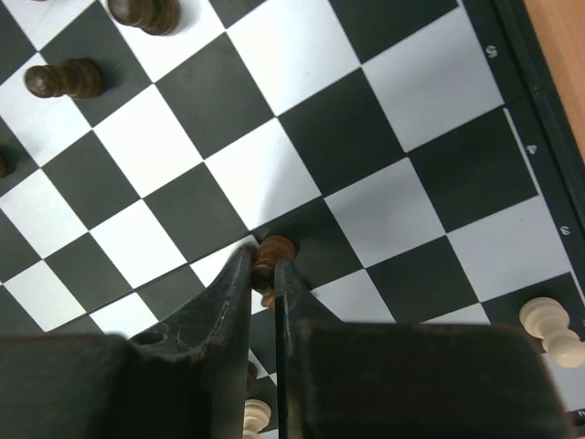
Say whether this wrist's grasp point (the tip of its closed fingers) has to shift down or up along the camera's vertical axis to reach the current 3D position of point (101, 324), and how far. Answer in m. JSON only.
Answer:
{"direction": "down", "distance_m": 0.039}

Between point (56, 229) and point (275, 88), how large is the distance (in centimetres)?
12.8

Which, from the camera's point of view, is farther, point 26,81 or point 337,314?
point 337,314

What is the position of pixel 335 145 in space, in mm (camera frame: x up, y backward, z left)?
(28, -150, -16)

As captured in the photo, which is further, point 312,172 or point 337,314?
point 337,314

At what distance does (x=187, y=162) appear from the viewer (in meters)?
0.162

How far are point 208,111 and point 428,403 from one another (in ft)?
0.462

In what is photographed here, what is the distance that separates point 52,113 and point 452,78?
6.27 inches

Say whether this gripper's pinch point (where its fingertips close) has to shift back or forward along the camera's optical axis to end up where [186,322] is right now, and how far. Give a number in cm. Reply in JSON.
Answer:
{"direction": "back", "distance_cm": 6.5}

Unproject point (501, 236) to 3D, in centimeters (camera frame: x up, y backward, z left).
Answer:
(-0.7, -15.4, -8.1)

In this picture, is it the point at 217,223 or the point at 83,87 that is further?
the point at 217,223

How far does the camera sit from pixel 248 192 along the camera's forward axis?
0.163m

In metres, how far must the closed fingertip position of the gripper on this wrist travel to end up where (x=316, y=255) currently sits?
0.030

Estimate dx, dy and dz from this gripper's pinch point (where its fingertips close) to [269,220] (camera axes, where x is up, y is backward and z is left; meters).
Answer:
(0.017, -0.017, -0.001)

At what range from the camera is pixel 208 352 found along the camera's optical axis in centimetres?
6.5

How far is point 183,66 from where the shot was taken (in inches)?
5.77

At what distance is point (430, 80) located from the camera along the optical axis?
0.137 m

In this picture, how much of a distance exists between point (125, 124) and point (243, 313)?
95mm

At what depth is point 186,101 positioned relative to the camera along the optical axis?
0.152 m

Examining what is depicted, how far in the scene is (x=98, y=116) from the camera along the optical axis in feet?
0.524

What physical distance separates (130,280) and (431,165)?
14.8 centimetres

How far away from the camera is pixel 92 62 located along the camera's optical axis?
15.1 cm

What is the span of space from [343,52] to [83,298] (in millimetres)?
173

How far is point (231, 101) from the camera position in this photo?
0.490 feet

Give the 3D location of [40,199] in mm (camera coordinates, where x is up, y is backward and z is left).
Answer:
(9, -180, 119)
